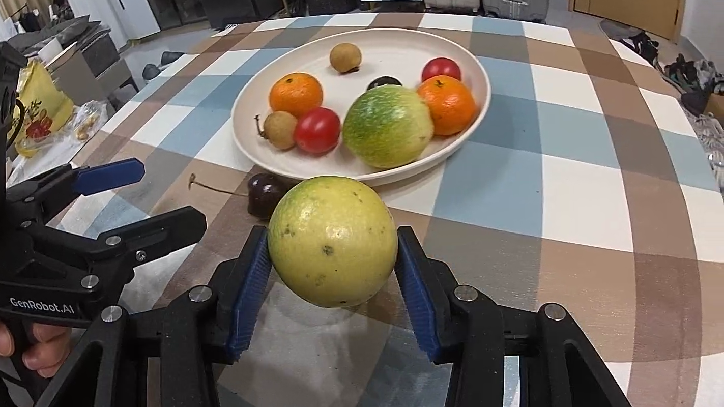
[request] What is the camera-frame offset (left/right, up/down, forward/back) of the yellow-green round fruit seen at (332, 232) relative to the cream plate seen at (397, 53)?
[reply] left: 0.074 m / down: 0.142 m / back: 0.236 m
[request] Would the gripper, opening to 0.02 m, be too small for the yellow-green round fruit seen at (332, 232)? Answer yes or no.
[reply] yes
